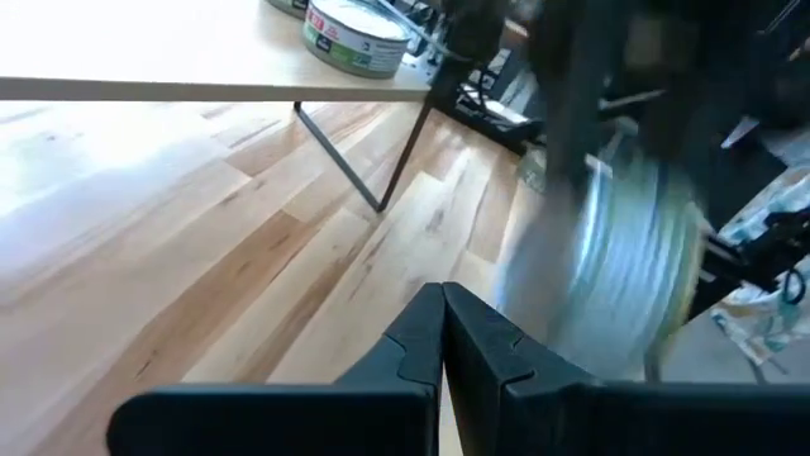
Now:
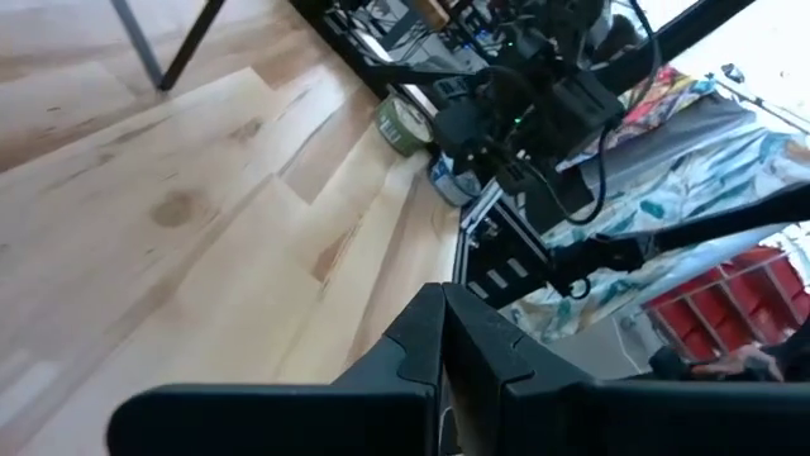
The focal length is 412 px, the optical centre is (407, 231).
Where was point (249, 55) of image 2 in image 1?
[418, 160]
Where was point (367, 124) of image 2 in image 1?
[516, 182]
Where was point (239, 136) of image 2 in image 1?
[432, 226]
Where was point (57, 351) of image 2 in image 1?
hidden
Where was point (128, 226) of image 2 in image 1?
[394, 310]
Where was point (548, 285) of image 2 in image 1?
[746, 284]
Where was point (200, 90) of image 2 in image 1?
[400, 201]
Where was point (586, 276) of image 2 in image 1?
[793, 267]
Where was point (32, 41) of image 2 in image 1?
[313, 207]
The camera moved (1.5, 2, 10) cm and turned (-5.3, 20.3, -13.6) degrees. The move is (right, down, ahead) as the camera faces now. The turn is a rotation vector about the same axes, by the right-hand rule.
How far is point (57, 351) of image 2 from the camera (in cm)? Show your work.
Match in image 1: hidden, so can't triangulate
Estimated depth: about 18.3 cm
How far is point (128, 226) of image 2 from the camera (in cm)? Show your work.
Match in image 1: (394, 310)
Lens distortion: small
With the camera's turn undone = (394, 310) rotated by (5.3, -20.3, 13.6) degrees = (227, 252)
Parallax in x = 227 - 128 = 99 px
Pixels from centre = 227 - 407 = -180 px
Depth = (focal length * move right - pixels from centre * move ahead) / parallax = (412 * 1.5 - (-180) * 10) / 99 = (618 - (-1800)) / 99 = 2418 / 99 = 24.4 cm
